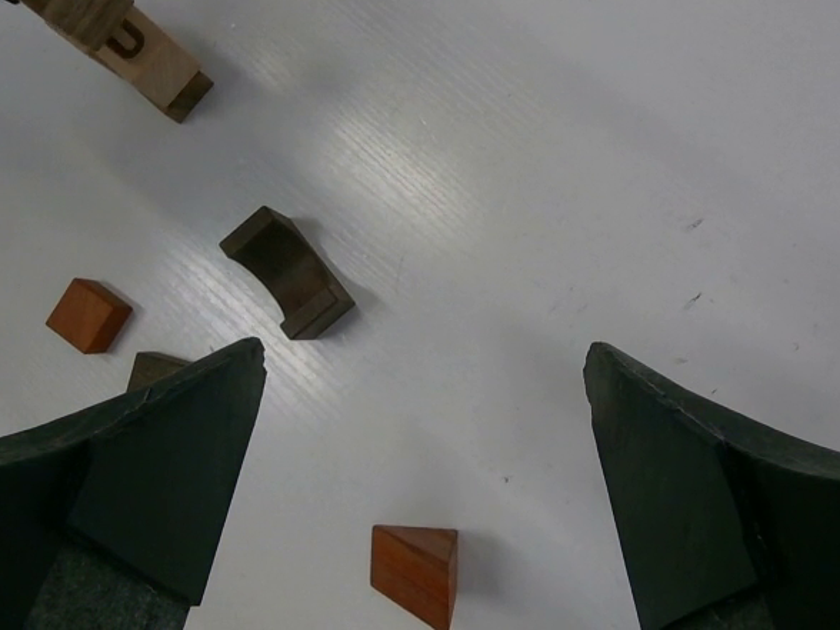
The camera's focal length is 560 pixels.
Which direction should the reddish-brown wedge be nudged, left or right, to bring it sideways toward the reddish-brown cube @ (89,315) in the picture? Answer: left
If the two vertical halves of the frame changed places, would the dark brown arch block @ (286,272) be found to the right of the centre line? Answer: yes
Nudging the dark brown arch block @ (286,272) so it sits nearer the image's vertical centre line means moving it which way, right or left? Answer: right
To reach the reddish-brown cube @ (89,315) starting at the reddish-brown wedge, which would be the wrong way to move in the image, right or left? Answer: right
